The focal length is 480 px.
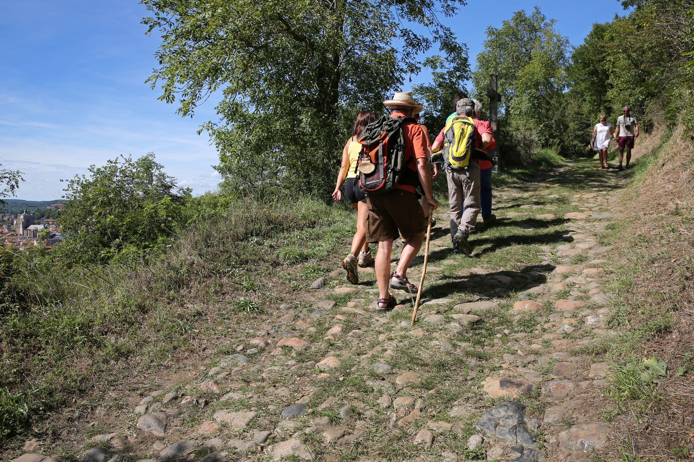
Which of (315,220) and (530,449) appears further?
(315,220)

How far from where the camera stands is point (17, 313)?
4925 mm

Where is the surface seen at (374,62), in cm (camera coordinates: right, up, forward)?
(58, 358, 1017)

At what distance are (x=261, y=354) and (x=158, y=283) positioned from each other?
199 cm

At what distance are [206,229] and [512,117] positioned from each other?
3184 centimetres

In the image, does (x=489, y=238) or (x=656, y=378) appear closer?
(x=656, y=378)

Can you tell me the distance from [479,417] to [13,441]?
3.11 metres

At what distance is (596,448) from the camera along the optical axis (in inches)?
97.7

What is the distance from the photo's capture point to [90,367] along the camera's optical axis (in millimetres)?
4144

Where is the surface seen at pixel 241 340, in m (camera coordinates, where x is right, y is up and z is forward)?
(-1.02, -1.07, 4.69)

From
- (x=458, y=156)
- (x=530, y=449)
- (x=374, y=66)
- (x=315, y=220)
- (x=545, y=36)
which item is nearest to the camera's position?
(x=530, y=449)

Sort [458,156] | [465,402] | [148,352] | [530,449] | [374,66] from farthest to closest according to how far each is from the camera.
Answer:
[374,66] → [458,156] → [148,352] → [465,402] → [530,449]

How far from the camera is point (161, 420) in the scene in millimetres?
3445

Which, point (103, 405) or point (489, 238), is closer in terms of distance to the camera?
point (103, 405)

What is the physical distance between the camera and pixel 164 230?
1366 centimetres

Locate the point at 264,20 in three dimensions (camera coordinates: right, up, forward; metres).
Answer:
(-1.61, 4.11, 9.40)

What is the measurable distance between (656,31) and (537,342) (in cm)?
1166

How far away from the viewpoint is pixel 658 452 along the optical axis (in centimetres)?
228

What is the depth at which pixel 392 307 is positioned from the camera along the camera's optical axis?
16.7 feet

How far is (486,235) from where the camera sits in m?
7.51

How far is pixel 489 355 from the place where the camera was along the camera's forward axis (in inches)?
151

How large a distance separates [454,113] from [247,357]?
171 inches

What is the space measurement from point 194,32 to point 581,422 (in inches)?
388
